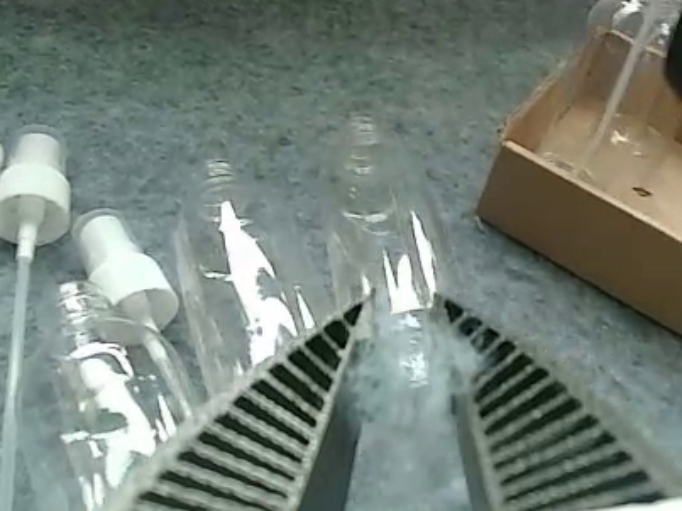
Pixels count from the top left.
What's the camera depth reading for the tabletop at 215,22 (m)?
0.380 m.
Is the spot at 574,219 more remote from the camera than the spot at 381,49? Reply YES or NO.
NO.
Work out which of the box at 671,247 and the spot at 520,17 is closer to the camera.
The box at 671,247.
The spot at 291,271 is less than 0.2 m from camera, true? Reply YES or NO.
NO.
